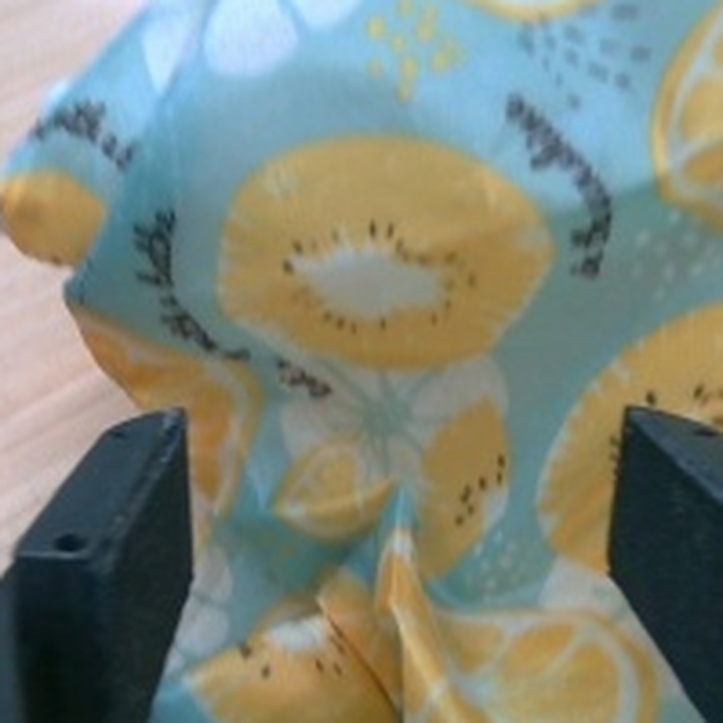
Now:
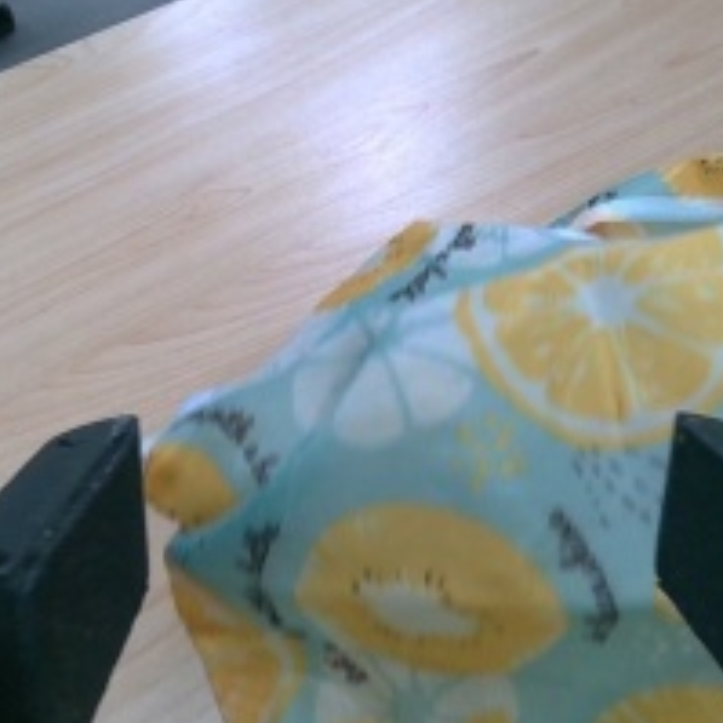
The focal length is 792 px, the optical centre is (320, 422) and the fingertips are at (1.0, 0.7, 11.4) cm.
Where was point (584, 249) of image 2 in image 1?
out of view
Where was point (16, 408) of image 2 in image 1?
out of view
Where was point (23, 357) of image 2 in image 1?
out of view
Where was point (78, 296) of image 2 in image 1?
[38, 87]
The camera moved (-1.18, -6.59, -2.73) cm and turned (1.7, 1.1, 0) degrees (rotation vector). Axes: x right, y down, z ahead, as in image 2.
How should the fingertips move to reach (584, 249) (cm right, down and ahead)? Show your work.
Match in image 1: out of view, so can't triangulate
Estimated depth ≈ 15.6 cm
Right of the camera = (x − centre x) × depth ÷ focal length = (584 − 320) × 15.6 ÷ 792 = 5.2 cm
Down from the camera = (y − centre y) × depth ÷ focal length = (249 − 422) × 15.6 ÷ 792 = -3.4 cm
From the fingertips = (right, down, depth) − fingertips = (5.2, -3.4, 15.6) − (1.0, 0.7, 11.4) = (4.2, -4.1, 4.2) cm
Between the fingers? no
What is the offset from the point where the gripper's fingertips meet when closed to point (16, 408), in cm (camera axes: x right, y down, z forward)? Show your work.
Match in image 1: out of view, so can't triangulate
Estimated depth ≈ 29.2 cm
Right of the camera = (x − centre x) × depth ÷ focal length = (16 − 320) × 29.2 ÷ 792 = -11.2 cm
Down from the camera = (y − centre y) × depth ÷ focal length = (408 − 422) × 29.2 ÷ 792 = -0.5 cm
From the fingertips = (right, down, depth) − fingertips = (-11.2, -0.5, 29.2) − (1.0, 0.7, 11.4) = (-12.2, -1.2, 17.8) cm
Between the fingers? no
